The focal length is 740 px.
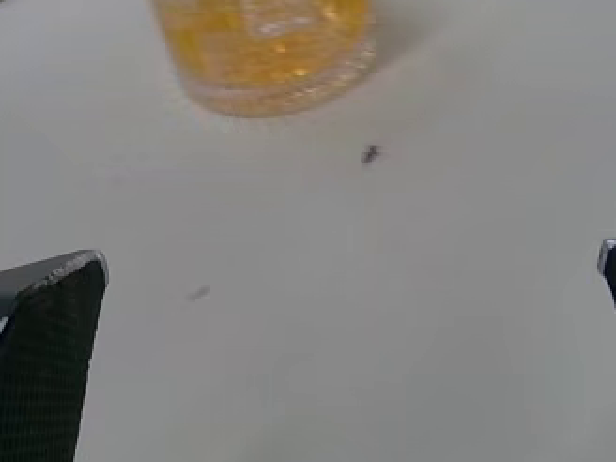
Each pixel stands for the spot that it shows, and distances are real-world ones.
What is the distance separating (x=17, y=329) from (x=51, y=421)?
0.013m

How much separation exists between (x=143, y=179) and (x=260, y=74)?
4.5cm

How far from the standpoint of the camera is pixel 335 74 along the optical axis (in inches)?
8.60

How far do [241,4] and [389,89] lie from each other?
0.053 meters

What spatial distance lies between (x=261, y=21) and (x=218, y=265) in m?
0.067

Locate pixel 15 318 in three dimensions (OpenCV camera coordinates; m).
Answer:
(-0.029, 0.009, 0.072)

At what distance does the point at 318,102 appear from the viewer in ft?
0.722

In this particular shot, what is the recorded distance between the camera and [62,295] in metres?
0.086

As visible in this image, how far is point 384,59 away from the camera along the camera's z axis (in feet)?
0.757

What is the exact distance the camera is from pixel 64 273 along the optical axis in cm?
8.8

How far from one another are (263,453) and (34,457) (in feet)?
0.240

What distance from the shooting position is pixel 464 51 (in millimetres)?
227

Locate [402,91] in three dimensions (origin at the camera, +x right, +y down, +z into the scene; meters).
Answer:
(0.028, -0.042, 0.220)

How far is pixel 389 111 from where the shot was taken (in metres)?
0.214

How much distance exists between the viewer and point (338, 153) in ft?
0.677

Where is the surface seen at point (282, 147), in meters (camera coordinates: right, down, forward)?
(-0.007, -0.024, 0.211)

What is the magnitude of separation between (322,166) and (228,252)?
0.123 ft

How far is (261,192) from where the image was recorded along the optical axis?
20.0 centimetres
